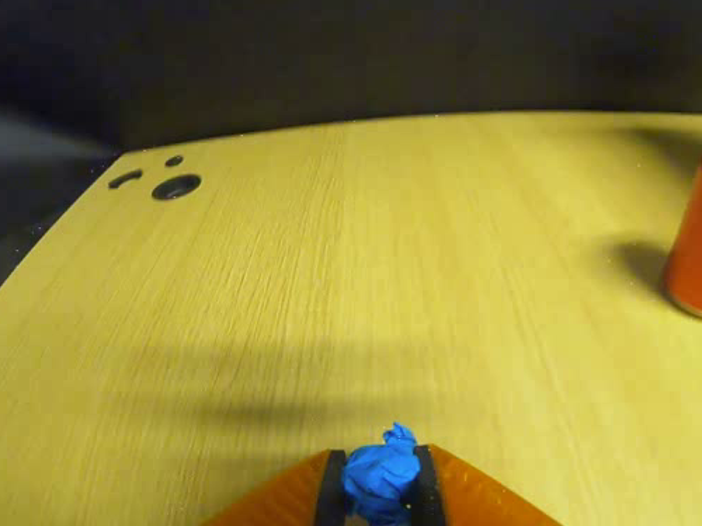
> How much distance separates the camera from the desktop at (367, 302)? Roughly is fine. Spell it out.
Twenty-eight centimetres.
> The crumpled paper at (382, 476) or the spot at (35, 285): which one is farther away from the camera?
The spot at (35, 285).
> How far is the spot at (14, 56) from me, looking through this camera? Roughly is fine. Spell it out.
Thirty-seven centimetres.
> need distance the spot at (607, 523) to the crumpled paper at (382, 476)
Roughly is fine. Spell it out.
Twelve centimetres.
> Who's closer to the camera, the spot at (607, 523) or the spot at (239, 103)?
The spot at (607, 523).
